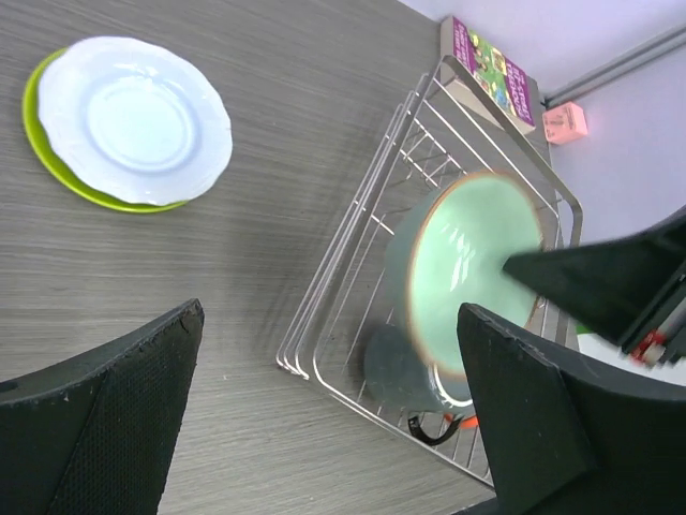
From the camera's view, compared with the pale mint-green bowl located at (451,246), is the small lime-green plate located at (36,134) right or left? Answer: left
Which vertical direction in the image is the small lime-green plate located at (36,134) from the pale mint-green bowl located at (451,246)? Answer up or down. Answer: up
